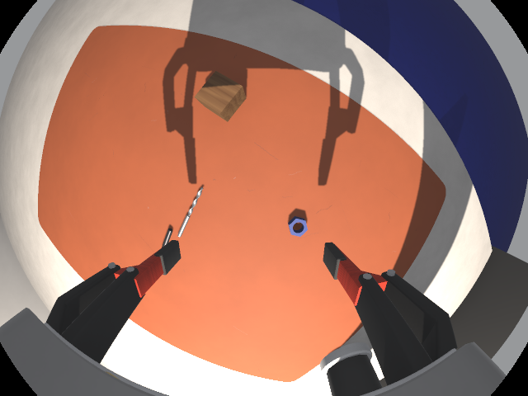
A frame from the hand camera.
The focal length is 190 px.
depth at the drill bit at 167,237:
175mm.
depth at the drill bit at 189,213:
173mm.
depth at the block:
131mm.
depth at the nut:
172mm.
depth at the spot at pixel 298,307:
193mm.
